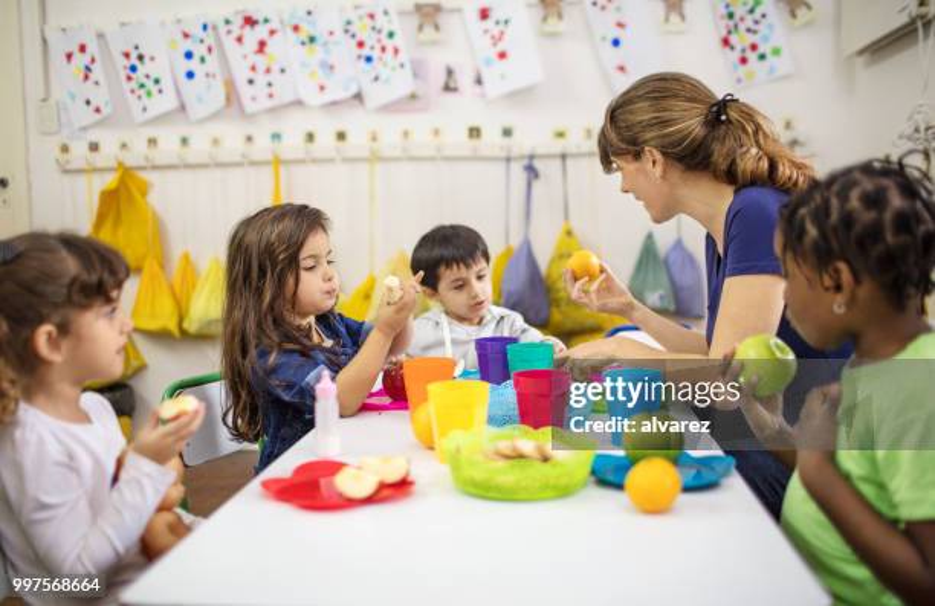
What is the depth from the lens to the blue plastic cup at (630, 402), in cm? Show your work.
Edge pixels: (621, 367), (621, 446)
Actual size across the view ≈ 12.7 cm
Size in the image = 446 - 367 = 79 px
Focal length ≈ 870 px
Distance = focal length * actual size / size in the image = 870 * 12.7 / 79 = 139.9 cm
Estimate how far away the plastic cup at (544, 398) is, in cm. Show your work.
Edge pixels: (540, 369), (540, 428)
Actual size across the view ≈ 9.4 cm
Size in the image = 428 - 369 = 59 px
Distance = focal length * actual size / size in the image = 870 * 9.4 / 59 = 138.6 cm
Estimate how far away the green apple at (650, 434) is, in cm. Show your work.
Edge pixels: (623, 438), (684, 438)
Actual size across the view ≈ 8.2 cm
Size in the image = 684 - 623 = 61 px
Distance = focal length * actual size / size in the image = 870 * 8.2 / 61 = 117.0 cm
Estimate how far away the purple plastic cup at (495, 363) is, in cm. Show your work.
Edge pixels: (495, 336), (495, 384)
Actual size across the view ≈ 9.9 cm
Size in the image = 384 - 336 = 48 px
Distance = focal length * actual size / size in the image = 870 * 9.9 / 48 = 179.4 cm
